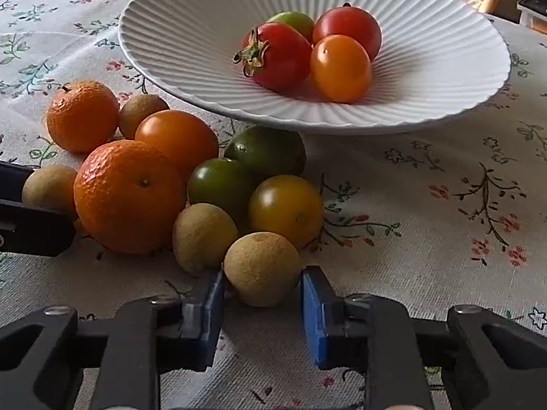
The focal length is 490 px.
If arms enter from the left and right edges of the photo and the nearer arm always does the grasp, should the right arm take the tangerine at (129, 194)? no
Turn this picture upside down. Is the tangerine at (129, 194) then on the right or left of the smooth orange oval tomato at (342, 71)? right
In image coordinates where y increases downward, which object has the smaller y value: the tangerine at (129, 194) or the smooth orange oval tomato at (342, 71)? the smooth orange oval tomato
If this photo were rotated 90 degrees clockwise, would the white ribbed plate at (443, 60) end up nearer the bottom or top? bottom
